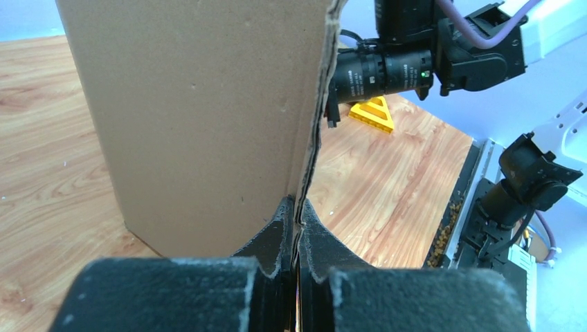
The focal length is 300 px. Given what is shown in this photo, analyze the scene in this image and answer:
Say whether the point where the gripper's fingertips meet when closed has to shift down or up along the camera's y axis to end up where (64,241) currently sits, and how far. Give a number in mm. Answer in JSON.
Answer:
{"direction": "down", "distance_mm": 54}

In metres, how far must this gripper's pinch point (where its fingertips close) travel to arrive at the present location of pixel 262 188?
0.019

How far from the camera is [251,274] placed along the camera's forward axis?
0.033m

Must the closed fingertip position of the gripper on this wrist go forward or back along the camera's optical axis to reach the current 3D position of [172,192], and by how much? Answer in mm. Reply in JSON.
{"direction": "forward", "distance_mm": 58}

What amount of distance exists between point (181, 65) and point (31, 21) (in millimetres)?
566

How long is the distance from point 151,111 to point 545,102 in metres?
0.798

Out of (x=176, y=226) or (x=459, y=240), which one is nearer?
(x=176, y=226)

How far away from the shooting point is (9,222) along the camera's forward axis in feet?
0.940

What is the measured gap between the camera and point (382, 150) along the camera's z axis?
0.566m

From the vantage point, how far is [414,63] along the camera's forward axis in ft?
1.016

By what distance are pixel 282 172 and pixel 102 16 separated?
0.126 m

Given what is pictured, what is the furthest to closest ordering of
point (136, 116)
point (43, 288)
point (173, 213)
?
point (43, 288)
point (173, 213)
point (136, 116)

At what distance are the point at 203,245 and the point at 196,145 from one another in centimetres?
8.8

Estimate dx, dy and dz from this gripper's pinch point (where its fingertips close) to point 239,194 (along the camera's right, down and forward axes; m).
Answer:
(-0.031, -0.003, 0.014)

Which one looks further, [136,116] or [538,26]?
[538,26]

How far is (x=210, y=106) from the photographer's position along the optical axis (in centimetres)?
14.3

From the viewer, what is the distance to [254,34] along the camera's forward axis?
11.1cm

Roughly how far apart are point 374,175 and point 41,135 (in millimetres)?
472

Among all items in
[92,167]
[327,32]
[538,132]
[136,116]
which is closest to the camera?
[327,32]

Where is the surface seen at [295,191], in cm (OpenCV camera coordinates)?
(-0.1, 1.0, 13.4)

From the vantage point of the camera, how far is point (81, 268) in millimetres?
276

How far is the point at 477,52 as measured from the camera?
291 mm

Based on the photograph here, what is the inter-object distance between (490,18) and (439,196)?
30.0 cm

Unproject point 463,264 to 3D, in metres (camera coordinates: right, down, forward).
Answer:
(0.232, 0.135, 0.419)

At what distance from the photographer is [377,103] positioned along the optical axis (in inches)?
27.16

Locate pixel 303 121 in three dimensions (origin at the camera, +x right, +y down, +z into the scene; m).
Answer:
(0.002, -0.019, 0.117)

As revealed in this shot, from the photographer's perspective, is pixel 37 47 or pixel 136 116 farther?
pixel 37 47
